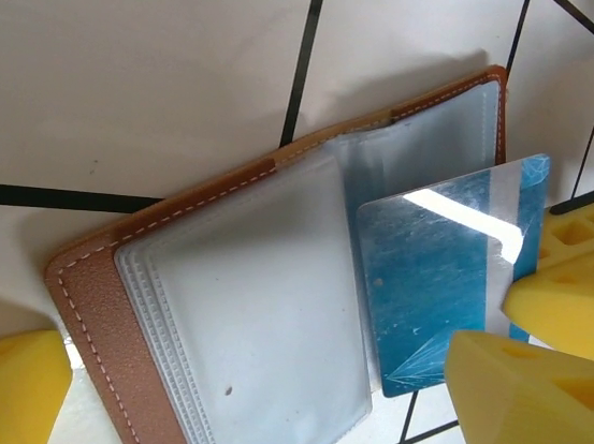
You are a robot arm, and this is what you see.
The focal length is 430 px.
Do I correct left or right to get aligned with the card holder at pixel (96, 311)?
left
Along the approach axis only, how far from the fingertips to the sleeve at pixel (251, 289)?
approx. 0.02 metres
